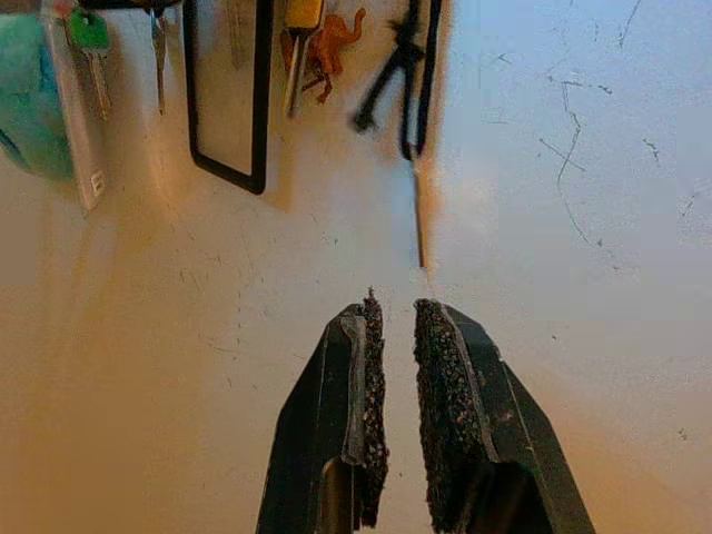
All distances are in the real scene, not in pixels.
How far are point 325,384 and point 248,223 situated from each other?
149mm

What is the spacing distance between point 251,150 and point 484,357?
0.149 metres

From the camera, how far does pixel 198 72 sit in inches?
7.94

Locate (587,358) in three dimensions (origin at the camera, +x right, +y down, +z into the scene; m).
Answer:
(0.081, 0.035, 0.154)

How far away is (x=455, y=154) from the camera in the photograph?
0.500ft

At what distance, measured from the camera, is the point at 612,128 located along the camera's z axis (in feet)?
0.429

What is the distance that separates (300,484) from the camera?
6.5 cm

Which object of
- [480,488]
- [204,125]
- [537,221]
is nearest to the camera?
[480,488]

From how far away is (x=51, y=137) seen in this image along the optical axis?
0.240m

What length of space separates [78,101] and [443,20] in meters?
0.183

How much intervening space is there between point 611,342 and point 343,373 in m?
0.112

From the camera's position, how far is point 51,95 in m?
0.222

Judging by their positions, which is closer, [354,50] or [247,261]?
[354,50]

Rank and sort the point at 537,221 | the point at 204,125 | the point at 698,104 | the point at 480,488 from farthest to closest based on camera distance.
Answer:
the point at 204,125
the point at 537,221
the point at 698,104
the point at 480,488

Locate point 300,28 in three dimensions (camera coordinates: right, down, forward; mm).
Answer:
(-19, -82, 160)

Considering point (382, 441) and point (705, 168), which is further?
point (705, 168)

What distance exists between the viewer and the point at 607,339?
0.149 meters

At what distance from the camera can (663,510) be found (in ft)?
0.526

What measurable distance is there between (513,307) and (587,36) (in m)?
0.088

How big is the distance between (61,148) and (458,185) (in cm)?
21.7

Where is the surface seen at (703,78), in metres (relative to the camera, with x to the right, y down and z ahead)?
(0.093, -0.047, 0.119)

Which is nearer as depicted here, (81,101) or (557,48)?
(557,48)

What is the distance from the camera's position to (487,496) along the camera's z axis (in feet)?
0.226
